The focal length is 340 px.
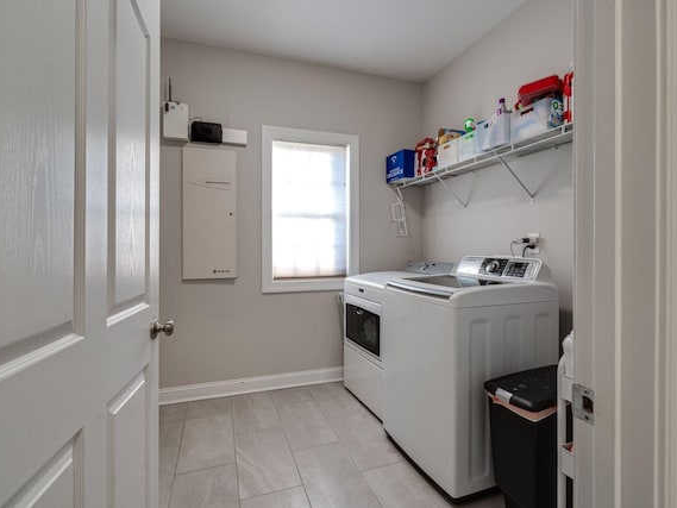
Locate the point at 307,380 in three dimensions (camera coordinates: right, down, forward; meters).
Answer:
(-0.26, 1.08, 2.93)

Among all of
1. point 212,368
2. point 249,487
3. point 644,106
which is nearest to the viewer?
point 644,106

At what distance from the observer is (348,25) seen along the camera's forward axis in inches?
94.2

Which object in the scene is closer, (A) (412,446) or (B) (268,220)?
(A) (412,446)

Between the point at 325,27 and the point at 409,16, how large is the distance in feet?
1.95

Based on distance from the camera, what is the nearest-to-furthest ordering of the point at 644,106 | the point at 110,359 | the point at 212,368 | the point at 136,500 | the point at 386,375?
the point at 644,106 → the point at 110,359 → the point at 136,500 → the point at 386,375 → the point at 212,368

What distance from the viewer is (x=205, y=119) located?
2.67 meters

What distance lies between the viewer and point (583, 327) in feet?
1.82

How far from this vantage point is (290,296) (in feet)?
9.53

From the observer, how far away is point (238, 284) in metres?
2.76

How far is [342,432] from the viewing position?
7.07 ft

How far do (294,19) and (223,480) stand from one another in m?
2.83

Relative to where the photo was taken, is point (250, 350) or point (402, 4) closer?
point (402, 4)

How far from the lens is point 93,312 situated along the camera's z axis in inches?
26.6

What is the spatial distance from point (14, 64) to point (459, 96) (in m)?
2.85

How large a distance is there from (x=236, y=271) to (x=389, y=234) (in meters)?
1.40

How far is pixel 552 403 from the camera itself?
1277 mm

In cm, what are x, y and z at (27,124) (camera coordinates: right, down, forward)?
(-43, -18, 48)

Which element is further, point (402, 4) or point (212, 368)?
point (212, 368)

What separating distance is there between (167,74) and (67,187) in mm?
2479

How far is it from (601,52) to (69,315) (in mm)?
960

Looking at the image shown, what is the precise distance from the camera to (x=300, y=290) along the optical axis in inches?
115

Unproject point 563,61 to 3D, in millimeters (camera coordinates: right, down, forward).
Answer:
(1266, -1083, 1873)
